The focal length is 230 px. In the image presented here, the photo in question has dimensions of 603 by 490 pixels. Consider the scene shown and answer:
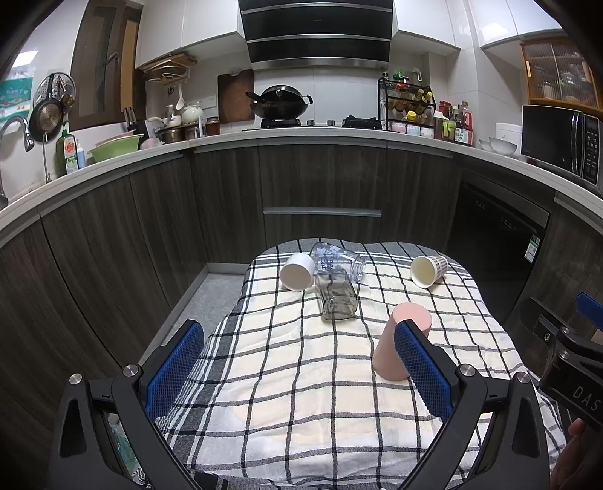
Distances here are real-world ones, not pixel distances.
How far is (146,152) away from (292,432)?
38.91 inches

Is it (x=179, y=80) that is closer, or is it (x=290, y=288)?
(x=290, y=288)

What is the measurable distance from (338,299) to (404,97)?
141.0 centimetres

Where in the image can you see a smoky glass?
(336, 298)

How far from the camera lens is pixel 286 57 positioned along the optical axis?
1.080m

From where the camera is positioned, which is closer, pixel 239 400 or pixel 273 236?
pixel 239 400

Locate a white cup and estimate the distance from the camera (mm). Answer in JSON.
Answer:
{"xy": [297, 271], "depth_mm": 482}

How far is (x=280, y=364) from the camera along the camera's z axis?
341 millimetres

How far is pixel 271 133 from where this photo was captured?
954mm

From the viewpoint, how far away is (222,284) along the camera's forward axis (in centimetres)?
132.8

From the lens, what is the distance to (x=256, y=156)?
103.5 cm

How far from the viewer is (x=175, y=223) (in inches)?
39.65

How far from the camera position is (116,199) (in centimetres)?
60.5

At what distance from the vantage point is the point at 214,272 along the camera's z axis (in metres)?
1.423

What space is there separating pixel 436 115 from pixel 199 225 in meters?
1.593

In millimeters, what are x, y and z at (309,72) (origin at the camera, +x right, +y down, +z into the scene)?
(77, -1267, 1231)

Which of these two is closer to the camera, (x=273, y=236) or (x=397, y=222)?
(x=397, y=222)

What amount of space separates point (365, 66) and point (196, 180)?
1.327 m

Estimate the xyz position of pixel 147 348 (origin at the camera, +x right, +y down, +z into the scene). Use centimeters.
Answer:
(-64.4, 39.4, 77.1)
